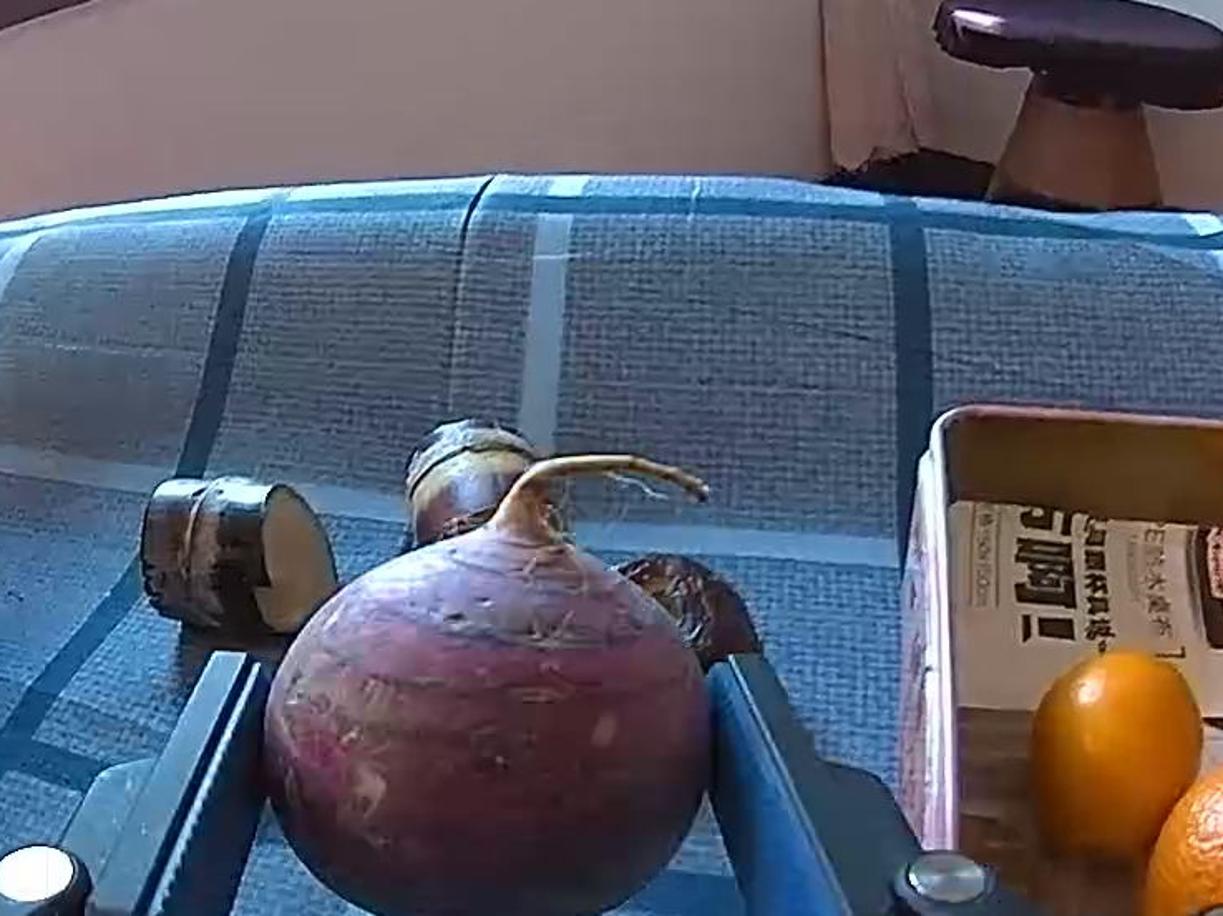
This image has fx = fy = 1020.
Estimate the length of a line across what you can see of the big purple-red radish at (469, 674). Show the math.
Physical size ≈ 4.4 cm
Opposite edges: (341, 590), (690, 820)
Size in pixels = √((690 - 341)² + (820 - 590)²) = 418 px
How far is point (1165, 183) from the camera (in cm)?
193.9
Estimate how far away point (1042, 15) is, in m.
1.56
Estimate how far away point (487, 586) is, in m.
0.10
